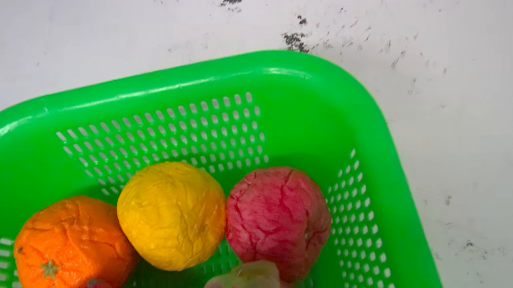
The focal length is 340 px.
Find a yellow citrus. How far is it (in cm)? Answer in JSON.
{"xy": [173, 214], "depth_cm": 20.1}
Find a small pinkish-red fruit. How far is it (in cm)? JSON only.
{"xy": [277, 216], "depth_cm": 19.6}
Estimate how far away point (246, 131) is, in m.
0.238
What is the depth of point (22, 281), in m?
0.200
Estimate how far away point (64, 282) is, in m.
0.197
